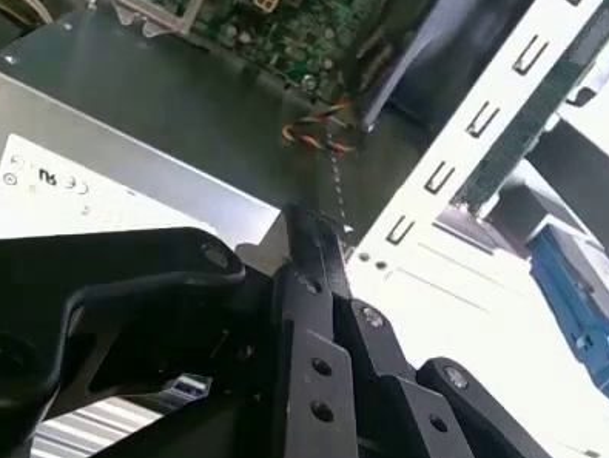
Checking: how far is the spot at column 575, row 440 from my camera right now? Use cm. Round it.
Its depth is about 51 cm.

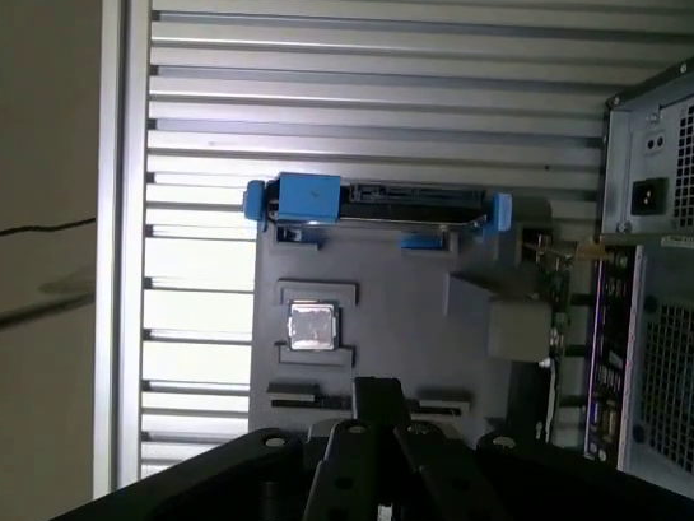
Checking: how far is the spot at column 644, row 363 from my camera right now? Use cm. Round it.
Its depth is about 31 cm.

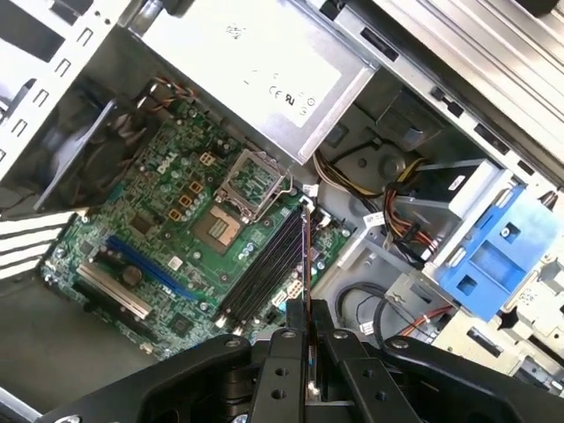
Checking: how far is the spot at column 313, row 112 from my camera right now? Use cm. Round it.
Its depth is about 22 cm.

